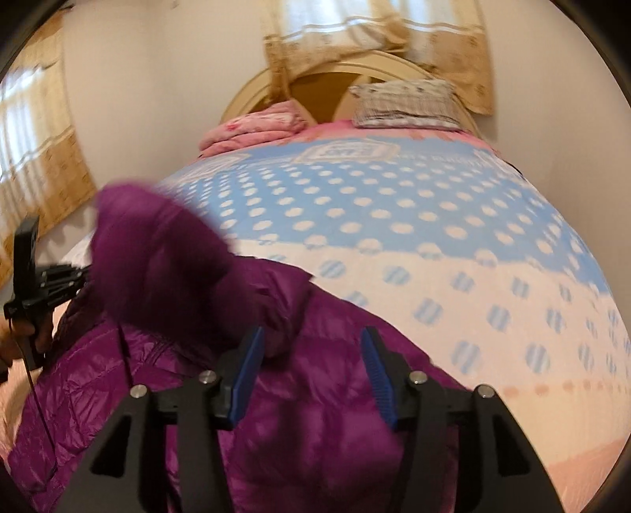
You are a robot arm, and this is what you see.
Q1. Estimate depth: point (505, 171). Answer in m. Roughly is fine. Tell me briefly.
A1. The estimated depth of point (505, 171) from the camera is 0.45 meters.

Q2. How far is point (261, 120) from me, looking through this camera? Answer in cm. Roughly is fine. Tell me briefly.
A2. Along the camera's viewing axis, point (261, 120) is 111 centimeters out.

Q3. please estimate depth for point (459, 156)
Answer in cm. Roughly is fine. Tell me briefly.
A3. Point (459, 156) is at a depth of 56 centimeters.

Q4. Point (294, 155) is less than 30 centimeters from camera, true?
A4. Nope

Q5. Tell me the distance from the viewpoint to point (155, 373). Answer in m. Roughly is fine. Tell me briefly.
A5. The camera sees point (155, 373) at a depth of 0.17 meters.

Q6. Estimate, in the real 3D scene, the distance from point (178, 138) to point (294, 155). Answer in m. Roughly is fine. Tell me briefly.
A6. Point (294, 155) lies at a distance from point (178, 138) of about 1.87 meters.

